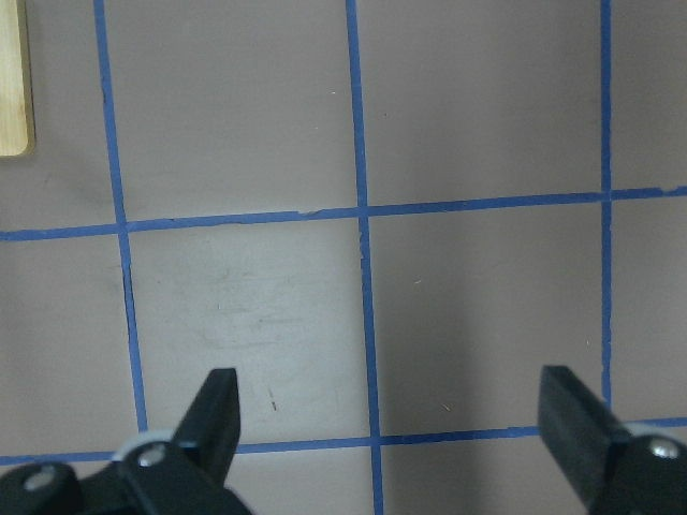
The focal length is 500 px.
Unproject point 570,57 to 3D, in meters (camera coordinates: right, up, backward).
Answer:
(0.209, 0.190, -0.479)

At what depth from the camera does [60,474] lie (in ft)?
0.31

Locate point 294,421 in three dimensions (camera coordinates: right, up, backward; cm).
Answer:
(-5.9, -17.1, -51.9)

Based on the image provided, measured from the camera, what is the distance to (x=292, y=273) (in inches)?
19.76

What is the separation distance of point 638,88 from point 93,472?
26.44 inches

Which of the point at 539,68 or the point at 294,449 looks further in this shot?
the point at 294,449

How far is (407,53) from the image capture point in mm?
479

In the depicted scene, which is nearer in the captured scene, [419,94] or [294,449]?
[419,94]

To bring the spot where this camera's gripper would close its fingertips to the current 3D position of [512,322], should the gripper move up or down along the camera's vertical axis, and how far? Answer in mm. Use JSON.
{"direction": "down", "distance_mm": 29}

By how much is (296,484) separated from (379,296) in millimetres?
218

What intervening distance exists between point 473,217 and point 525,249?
61 mm

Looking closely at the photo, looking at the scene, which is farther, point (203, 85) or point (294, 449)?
point (294, 449)

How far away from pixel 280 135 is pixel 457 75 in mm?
180

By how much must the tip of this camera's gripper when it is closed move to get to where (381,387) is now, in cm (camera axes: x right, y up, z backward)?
(1.9, -9.7, -35.5)

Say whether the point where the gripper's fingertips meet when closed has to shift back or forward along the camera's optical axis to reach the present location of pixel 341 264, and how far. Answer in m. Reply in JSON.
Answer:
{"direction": "forward", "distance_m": 0.342}

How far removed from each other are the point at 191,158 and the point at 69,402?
0.28 meters

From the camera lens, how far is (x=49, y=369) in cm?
51.3

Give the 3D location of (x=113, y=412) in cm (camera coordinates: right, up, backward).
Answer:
(-24.7, -16.2, -51.8)

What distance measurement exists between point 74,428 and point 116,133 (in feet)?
1.00

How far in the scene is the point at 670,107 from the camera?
1.587 feet

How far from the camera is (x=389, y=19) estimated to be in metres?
0.47

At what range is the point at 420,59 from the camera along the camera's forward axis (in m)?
0.48

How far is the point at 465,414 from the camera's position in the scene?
0.52m

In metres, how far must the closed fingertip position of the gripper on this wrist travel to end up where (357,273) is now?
0.34

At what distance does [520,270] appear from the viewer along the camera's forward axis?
50.1cm
